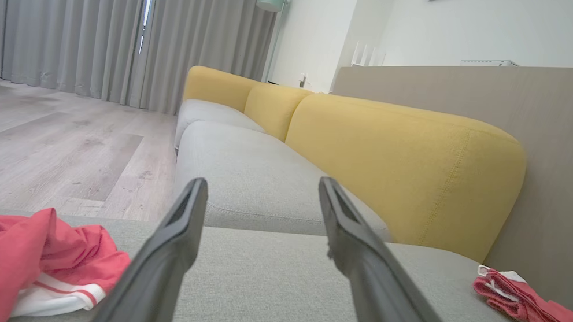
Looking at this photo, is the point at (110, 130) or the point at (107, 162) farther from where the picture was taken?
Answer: the point at (110, 130)
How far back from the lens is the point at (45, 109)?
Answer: 6.8 ft
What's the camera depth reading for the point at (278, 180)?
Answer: 2.6 ft
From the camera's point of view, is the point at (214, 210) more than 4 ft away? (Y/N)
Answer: N
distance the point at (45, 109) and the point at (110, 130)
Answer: 2.1 ft
